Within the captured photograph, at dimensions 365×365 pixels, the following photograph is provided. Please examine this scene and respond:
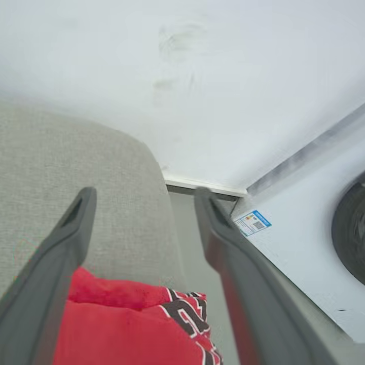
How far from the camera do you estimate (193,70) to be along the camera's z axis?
0.514m

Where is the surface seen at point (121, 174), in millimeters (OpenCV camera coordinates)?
(-83, -12, 333)

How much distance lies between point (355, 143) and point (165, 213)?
0.568 metres

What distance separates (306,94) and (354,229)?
1.279 ft

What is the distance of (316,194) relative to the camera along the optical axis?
774 mm

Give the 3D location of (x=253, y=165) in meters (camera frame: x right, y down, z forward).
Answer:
(0.228, -0.057, 0.863)

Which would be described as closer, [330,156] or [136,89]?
[136,89]

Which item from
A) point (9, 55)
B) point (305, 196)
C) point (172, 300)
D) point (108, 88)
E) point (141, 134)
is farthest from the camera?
point (305, 196)

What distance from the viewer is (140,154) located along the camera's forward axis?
0.387 meters

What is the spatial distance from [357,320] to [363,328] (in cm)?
5.0

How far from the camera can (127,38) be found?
426 millimetres

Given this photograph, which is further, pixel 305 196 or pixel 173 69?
pixel 305 196

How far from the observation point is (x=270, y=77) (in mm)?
576

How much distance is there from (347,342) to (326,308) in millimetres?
187

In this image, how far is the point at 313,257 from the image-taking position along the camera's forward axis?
88.5cm

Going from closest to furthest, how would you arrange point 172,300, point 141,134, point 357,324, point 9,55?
point 172,300, point 9,55, point 141,134, point 357,324

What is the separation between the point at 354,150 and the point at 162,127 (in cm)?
47.8

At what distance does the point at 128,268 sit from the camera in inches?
10.25

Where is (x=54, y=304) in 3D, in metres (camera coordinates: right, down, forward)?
(-0.033, 0.032, 0.060)

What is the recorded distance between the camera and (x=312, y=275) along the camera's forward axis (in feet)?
3.056

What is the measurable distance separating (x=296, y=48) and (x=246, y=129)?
22.5 centimetres

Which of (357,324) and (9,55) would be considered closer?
(9,55)

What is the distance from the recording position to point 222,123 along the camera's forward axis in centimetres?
66.3
